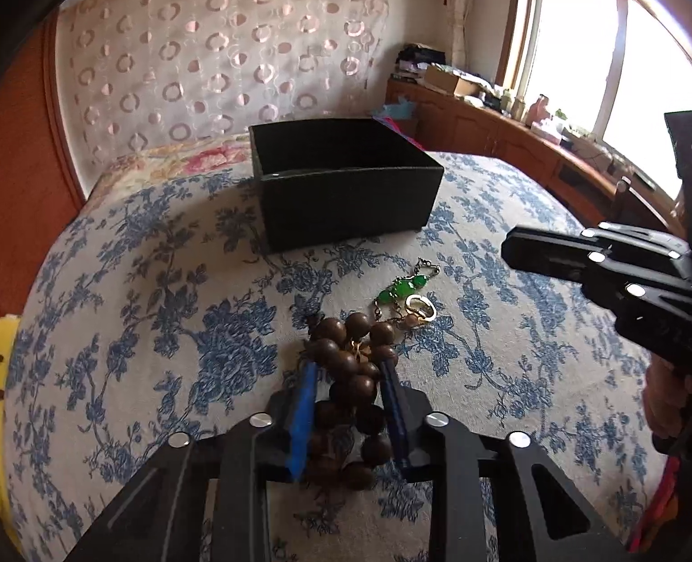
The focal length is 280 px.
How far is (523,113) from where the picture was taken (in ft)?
3.835

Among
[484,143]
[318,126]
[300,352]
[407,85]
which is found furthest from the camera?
[407,85]

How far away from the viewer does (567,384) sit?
0.132 meters

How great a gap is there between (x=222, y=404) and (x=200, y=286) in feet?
0.269

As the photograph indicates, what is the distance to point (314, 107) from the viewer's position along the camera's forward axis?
1779mm

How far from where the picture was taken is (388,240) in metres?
0.207

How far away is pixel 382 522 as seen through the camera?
3.32 inches

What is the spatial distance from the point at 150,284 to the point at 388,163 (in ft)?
0.745

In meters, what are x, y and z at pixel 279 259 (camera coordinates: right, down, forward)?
(-0.045, -0.015, 0.184)

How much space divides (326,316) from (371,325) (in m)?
0.029

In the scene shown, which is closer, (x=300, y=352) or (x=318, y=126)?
(x=300, y=352)

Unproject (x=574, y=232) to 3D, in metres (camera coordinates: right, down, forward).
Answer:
(0.303, -0.070, 0.270)

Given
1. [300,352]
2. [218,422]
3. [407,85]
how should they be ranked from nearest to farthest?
[218,422]
[300,352]
[407,85]

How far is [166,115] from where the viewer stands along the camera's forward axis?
1.354m

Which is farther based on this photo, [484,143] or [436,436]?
[484,143]

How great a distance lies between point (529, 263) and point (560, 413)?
102mm

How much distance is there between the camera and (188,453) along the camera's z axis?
56mm

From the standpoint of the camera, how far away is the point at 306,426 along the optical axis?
3.07 inches

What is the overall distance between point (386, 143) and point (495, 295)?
0.555 feet

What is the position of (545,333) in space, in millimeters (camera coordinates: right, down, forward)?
(144, 35, 160)

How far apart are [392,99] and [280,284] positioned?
88.62 inches

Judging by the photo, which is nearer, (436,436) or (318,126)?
(436,436)

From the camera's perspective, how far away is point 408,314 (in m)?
0.153
